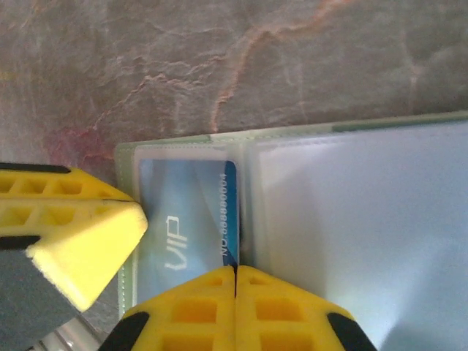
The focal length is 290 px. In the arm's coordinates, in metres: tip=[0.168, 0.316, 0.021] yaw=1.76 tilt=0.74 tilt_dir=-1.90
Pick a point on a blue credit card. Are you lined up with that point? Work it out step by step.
Blue credit card: pixel (189, 199)
Where the gripper would land if it went straight down: (243, 277)
Error right in the picture ≈ -0.024 m
Error up in the picture ≈ 0.024 m
Picture right, in the arm's axes = (cos(yaw), sin(yaw)) = (cos(1.76), sin(1.76)) = (-0.188, 0.982)
Picture up, in the arm's axes = (-sin(yaw), cos(yaw)) = (-0.982, -0.188)
Move = error right * picture right + error up * picture up = -0.024 * (-0.188, 0.982) + 0.024 * (-0.982, -0.188) = (-0.019, -0.028) m
Target = tip + move = (0.168, 0.316) + (-0.019, -0.028) = (0.149, 0.288) m
Length of the move = sqrt((-0.019)^2 + (-0.028)^2) = 0.034 m
Lined up (within 0.02 m)? 0.034 >= 0.02, so no
